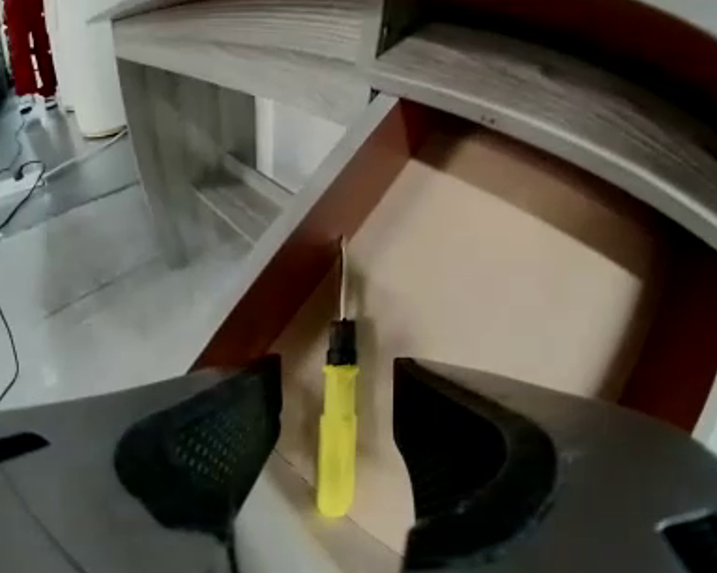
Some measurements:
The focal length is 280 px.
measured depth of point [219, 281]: 79 centimeters
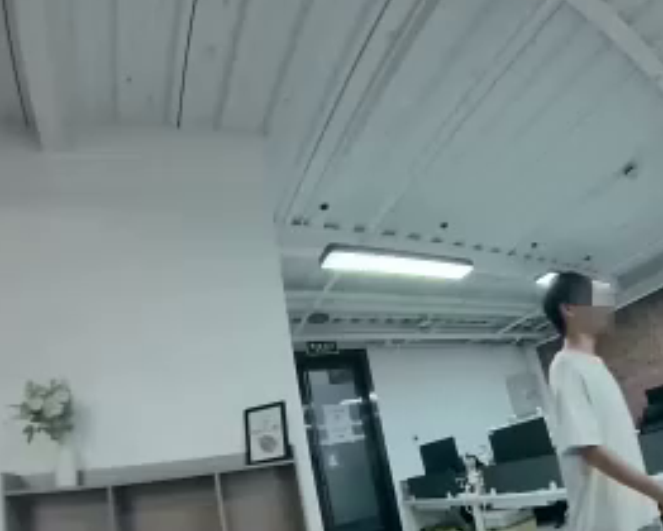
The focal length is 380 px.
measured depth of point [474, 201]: 300 centimeters
